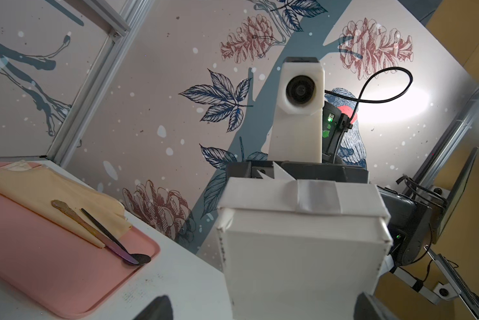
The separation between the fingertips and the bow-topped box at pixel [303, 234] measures 1.4 in.
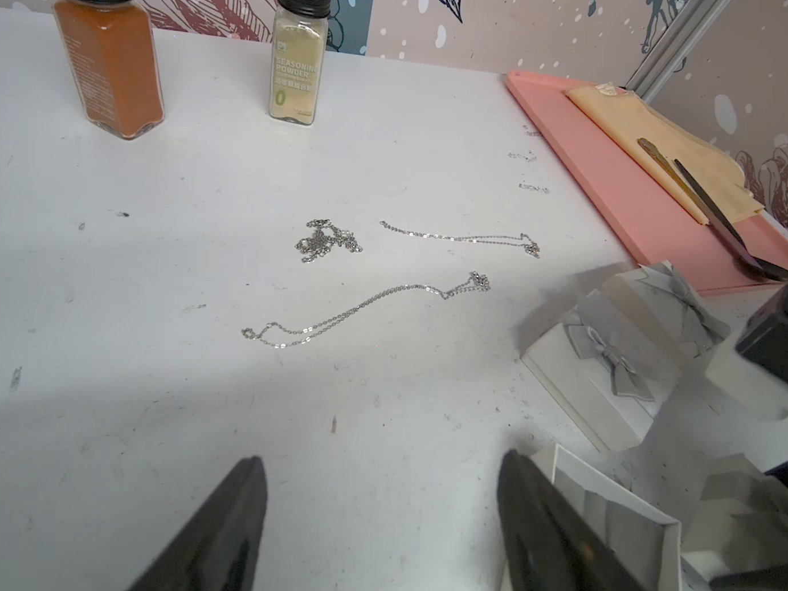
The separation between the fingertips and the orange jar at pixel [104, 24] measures 11.7 in.
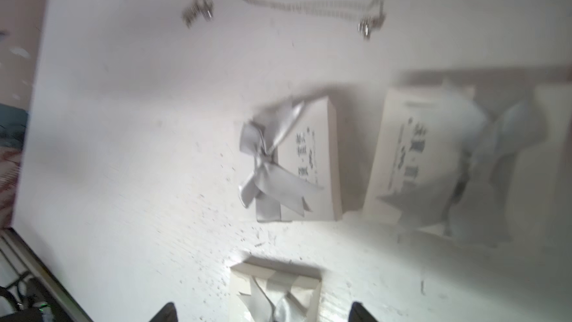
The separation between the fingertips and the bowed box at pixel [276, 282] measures 3.1 in.
